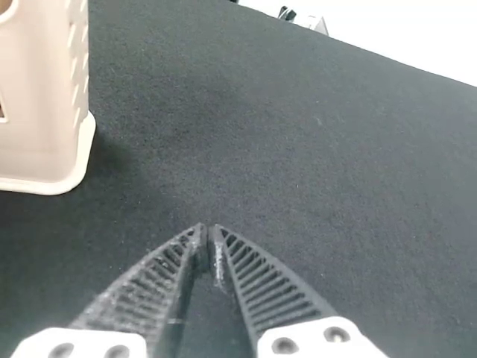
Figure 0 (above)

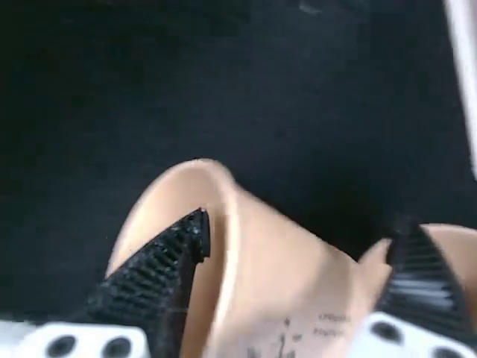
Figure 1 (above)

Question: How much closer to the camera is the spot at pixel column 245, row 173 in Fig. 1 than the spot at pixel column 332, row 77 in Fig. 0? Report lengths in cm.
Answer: 16.6 centimetres.

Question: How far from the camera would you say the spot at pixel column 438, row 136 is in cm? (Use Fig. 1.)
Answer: 17.3 centimetres.

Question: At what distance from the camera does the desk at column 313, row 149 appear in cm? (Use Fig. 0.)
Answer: 26.6 centimetres.

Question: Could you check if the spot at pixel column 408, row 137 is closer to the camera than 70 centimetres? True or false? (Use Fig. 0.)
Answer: True.

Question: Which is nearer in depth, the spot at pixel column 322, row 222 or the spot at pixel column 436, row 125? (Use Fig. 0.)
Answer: The spot at pixel column 322, row 222.

